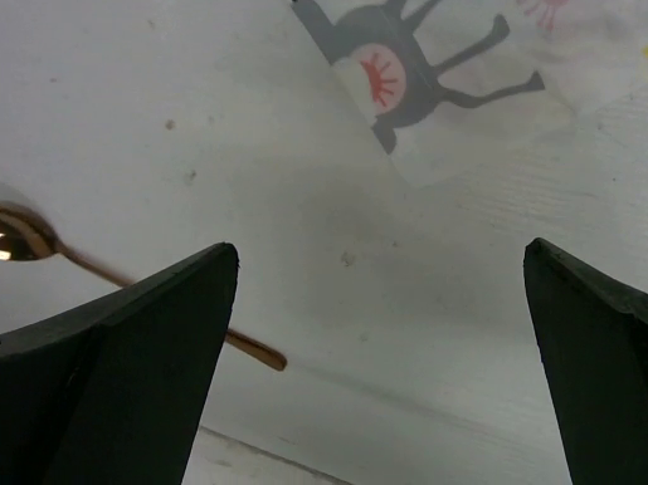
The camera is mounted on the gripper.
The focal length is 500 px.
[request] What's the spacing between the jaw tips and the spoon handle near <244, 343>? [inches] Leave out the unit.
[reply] 6.7
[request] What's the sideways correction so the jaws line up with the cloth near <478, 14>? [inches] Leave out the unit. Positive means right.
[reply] +1.4
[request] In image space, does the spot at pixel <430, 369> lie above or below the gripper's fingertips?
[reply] below
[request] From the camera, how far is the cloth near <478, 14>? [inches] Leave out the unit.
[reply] 7.1
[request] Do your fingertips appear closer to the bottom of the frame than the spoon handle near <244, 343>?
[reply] no
